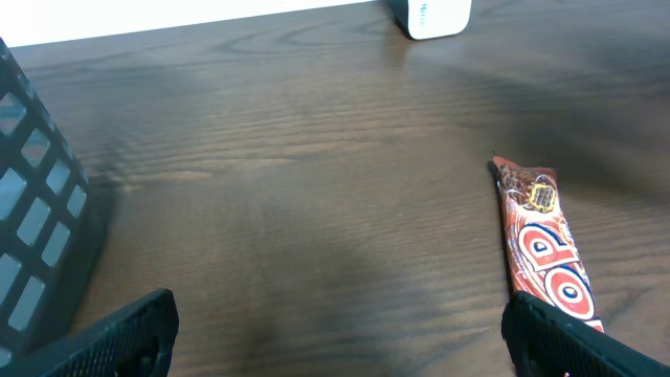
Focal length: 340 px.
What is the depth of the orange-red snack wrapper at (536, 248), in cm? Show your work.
True size ≈ 4.5 cm
Edges: (509, 257), (571, 237)
Size in pixels = √((571 - 509)² + (257 - 237)²) = 65 px
Distance = focal length · true size / size in pixels = 340 · 4.5 / 65 = 23.5 cm
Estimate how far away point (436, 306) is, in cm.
21.9
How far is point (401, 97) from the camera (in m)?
0.374
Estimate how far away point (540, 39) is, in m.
0.469
